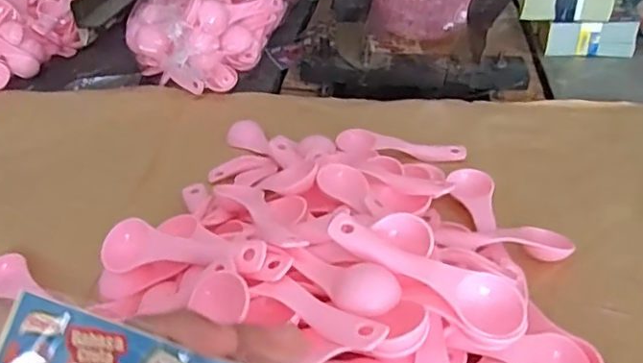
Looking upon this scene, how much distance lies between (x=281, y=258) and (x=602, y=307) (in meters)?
0.211

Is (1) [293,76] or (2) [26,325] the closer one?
(2) [26,325]

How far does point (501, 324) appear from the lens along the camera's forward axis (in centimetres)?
29.4

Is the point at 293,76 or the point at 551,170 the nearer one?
the point at 551,170

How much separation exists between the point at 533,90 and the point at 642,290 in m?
0.272

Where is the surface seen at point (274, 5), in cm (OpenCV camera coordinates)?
(-5.3, -20.1, 63.7)

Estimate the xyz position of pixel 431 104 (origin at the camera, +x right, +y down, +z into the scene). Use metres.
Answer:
(0.110, -0.078, 0.573)

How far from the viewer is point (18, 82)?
63.8 cm

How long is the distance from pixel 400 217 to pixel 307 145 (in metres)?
0.170

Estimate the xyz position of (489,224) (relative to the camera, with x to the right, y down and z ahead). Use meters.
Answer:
(0.123, 0.031, 0.419)

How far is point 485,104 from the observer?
0.569 metres

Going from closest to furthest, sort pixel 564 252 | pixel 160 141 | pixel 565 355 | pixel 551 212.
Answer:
pixel 565 355 < pixel 564 252 < pixel 551 212 < pixel 160 141

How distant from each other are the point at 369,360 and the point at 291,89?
1.249 feet

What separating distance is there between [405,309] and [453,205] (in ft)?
0.498

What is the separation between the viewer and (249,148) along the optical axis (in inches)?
20.91

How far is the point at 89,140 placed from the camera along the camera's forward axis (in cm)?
54.3

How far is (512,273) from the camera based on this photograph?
1.221 feet

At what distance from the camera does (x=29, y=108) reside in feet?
1.917

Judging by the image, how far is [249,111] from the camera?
1.924 feet

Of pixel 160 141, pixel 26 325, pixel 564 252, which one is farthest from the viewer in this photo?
pixel 160 141

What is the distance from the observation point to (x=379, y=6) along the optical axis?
631mm

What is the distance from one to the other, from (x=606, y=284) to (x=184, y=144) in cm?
37.6

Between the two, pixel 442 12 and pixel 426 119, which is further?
pixel 442 12
